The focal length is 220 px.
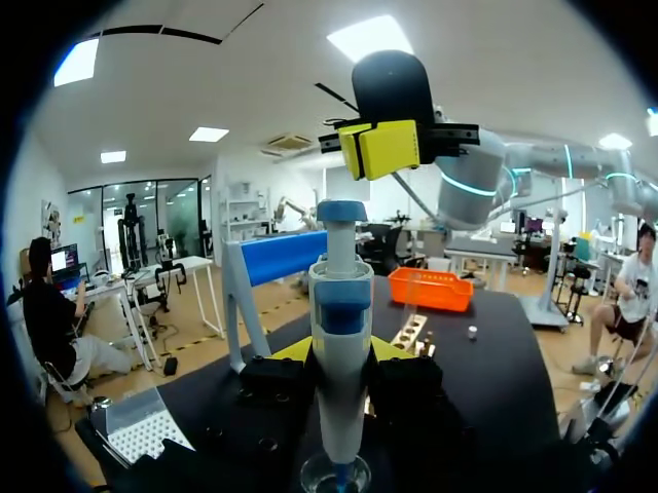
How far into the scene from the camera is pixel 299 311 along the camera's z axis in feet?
7.787

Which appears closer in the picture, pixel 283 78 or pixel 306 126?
pixel 283 78

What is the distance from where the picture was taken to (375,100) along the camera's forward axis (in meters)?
0.150

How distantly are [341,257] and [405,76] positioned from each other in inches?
6.55

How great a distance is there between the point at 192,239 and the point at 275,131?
3.655 metres

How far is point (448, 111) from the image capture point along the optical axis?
238.4 centimetres

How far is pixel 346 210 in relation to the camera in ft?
0.268

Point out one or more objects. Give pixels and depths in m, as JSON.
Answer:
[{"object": "blue-and-white pipette", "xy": [342, 349], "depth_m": 0.088}]

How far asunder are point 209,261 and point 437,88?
3.079 m

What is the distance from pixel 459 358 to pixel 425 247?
12.639 feet

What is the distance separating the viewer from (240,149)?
403.1 centimetres

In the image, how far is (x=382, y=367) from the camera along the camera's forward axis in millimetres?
84

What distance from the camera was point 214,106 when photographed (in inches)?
79.99

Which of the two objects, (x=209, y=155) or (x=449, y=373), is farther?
(x=209, y=155)

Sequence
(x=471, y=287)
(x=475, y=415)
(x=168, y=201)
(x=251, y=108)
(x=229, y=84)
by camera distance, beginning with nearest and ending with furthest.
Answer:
(x=475, y=415)
(x=471, y=287)
(x=229, y=84)
(x=251, y=108)
(x=168, y=201)

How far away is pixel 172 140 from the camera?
2616 millimetres

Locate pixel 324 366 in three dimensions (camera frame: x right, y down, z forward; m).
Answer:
(-0.007, 0.050, 0.091)

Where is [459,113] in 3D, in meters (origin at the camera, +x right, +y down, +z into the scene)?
(1.782, -2.138, 2.373)
